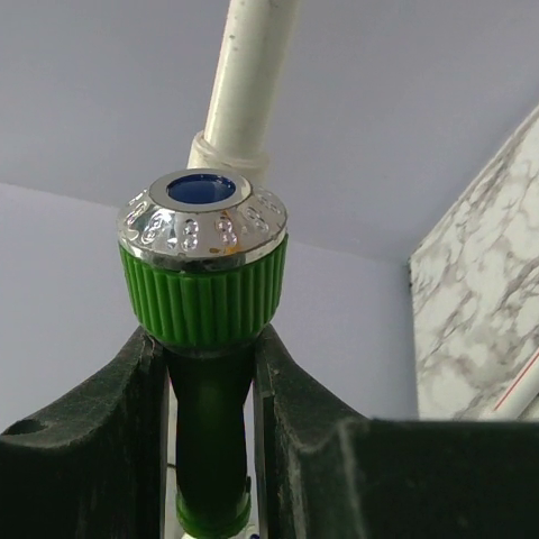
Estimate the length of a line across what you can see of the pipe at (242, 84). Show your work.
Real span ~ 2.3 cm
Edges: (215, 79), (275, 91)
Apparent span = sqrt((275 - 215)**2 + (91 - 79)**2) = 61 px
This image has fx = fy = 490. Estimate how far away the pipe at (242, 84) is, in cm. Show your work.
Depth = focal length * real span / apparent span = 490 * 2.3 / 61 = 18.5 cm
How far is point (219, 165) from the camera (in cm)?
18.6
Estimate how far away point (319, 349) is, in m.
0.84
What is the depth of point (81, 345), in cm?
77.4
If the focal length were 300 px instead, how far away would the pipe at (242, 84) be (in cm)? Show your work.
Depth = focal length * real span / apparent span = 300 * 2.3 / 61 = 11.3 cm
